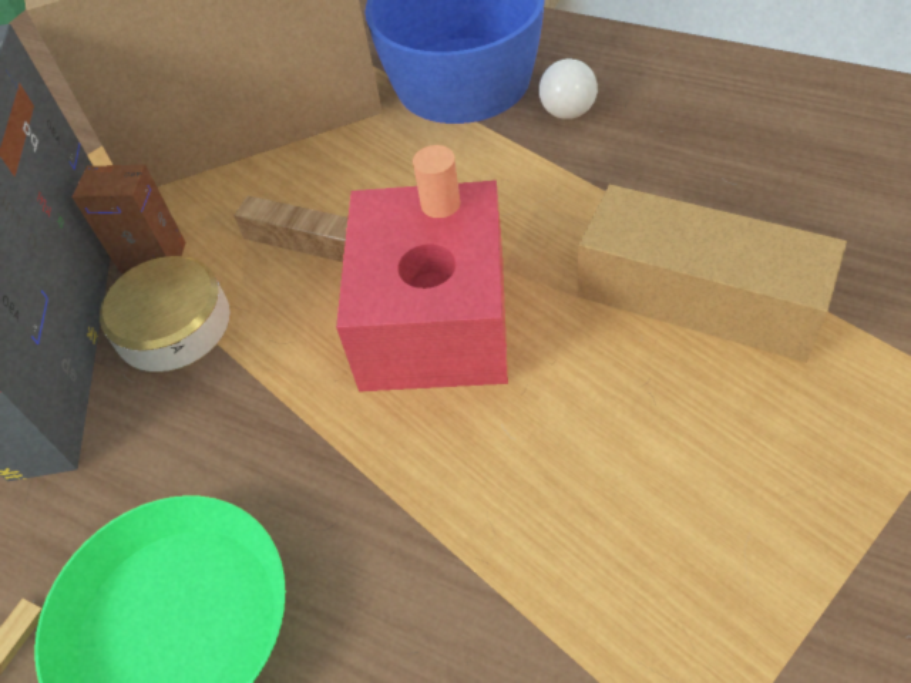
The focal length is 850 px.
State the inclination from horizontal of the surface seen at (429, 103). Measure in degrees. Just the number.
77
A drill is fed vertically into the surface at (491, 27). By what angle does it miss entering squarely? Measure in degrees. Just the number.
77
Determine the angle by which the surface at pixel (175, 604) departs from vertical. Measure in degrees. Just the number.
90
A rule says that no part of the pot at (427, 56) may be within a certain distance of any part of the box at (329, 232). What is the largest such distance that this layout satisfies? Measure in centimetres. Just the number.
14
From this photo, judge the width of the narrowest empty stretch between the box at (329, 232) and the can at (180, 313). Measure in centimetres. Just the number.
5
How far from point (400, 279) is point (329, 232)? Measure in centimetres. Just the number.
12
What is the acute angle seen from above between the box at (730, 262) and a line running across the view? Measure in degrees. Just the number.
25
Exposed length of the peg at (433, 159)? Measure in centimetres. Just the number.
4
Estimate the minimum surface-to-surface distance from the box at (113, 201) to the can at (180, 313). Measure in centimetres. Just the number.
1
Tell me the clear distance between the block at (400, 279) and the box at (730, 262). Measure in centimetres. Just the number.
5
